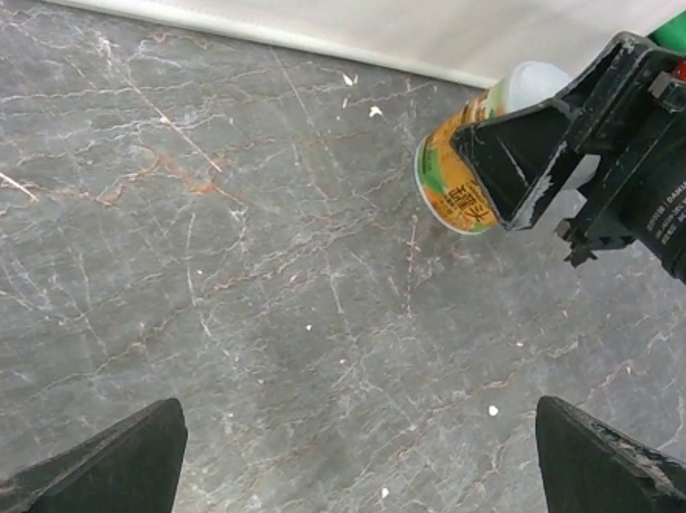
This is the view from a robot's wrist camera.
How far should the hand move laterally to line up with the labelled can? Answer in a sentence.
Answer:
In the left-right direction, the labelled can is displaced from the claw by 0.057 metres right.
